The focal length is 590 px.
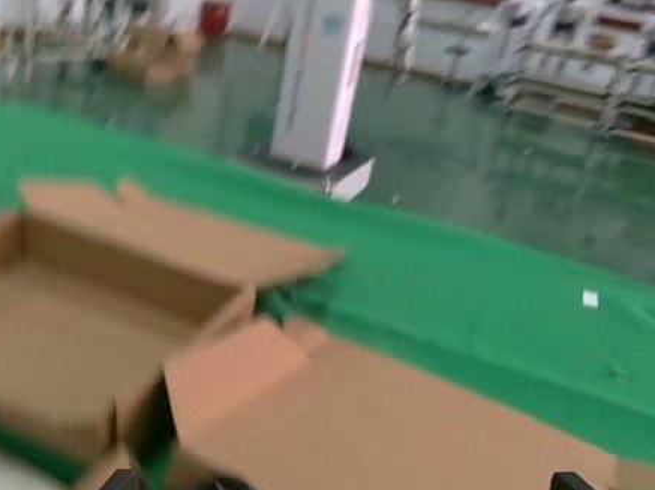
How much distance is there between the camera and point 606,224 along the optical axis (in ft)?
11.647

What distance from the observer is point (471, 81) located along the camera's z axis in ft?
20.595

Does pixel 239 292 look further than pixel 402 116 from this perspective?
No

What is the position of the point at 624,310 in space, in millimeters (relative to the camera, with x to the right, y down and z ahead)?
(336, 75, 680)

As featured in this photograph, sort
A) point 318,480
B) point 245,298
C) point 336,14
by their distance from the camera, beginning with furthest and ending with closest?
1. point 336,14
2. point 245,298
3. point 318,480

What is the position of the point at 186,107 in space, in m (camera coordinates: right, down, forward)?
(-1.061, -1.036, 4.361)

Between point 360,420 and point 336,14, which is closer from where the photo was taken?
point 360,420

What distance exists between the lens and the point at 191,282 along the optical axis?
49.4cm

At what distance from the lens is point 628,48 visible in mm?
5829

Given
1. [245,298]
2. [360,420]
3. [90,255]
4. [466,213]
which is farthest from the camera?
[466,213]

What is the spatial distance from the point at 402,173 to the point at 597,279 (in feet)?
9.992

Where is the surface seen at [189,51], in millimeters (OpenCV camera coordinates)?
(-1276, -1786, 5350)

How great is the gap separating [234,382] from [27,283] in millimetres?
240

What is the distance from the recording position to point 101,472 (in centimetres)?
28.3

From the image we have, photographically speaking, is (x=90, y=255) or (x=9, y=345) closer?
(x=9, y=345)

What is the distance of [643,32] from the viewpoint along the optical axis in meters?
5.743

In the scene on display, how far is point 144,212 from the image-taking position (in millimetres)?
687

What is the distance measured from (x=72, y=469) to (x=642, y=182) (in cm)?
488.2

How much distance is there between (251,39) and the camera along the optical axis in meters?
7.019

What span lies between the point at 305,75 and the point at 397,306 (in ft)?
6.803

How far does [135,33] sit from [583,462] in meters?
5.346

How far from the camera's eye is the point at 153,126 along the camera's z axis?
12.543 feet

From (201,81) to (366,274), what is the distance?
4.866 meters
